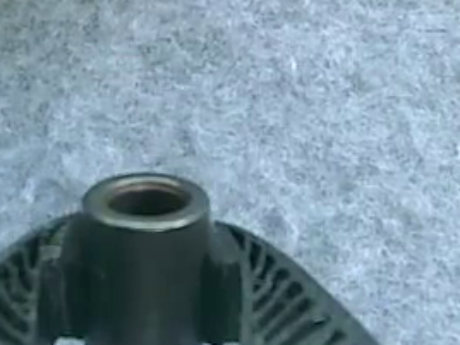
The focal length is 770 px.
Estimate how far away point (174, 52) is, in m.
0.201
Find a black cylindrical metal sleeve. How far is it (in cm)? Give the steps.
Position in the image: (139, 237)
Endpoints: (86, 301), (199, 308)
Size in pixels = sqrt((199 - 86)**2 + (308 - 301)**2) = 113 px
Physical size ~ 1.6 cm
Depth = focal length * physical size / size in pixels = 770 * 1.6 / 113 = 10.9 cm
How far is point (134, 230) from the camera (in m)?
0.106
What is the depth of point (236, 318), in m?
0.110
